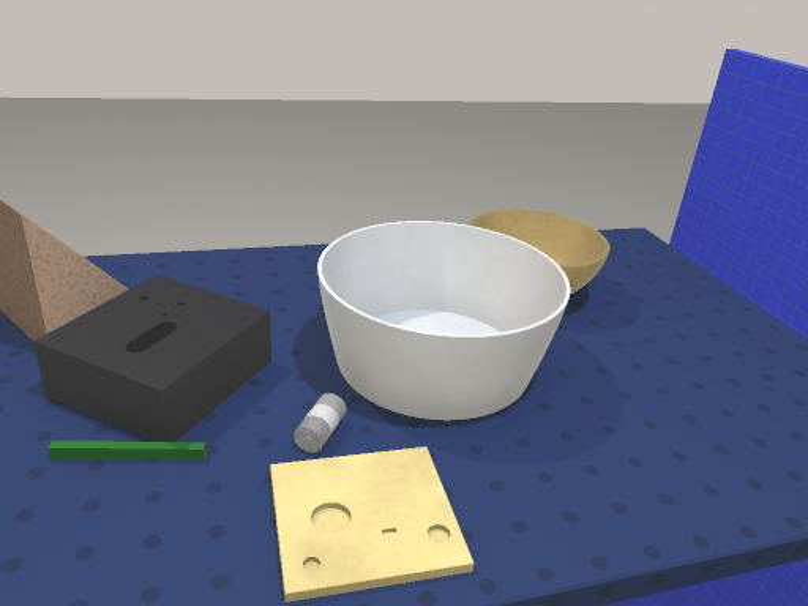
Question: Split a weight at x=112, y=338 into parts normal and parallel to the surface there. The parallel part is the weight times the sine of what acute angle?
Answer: 0°

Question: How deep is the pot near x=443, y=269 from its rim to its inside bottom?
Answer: 0.099 m

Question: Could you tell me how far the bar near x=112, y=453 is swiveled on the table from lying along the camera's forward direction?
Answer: 84°

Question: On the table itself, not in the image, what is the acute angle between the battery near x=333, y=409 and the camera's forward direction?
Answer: 16°

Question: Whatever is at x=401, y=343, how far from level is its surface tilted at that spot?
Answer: 82°

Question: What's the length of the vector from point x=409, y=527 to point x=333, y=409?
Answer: 0.129 m

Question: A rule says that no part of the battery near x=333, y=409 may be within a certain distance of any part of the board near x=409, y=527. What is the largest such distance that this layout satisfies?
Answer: 0.011 m

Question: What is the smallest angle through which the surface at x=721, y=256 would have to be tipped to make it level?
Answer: 90°

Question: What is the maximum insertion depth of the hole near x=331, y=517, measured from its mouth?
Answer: 0.006 m

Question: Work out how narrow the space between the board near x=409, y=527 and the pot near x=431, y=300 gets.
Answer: 0.043 m

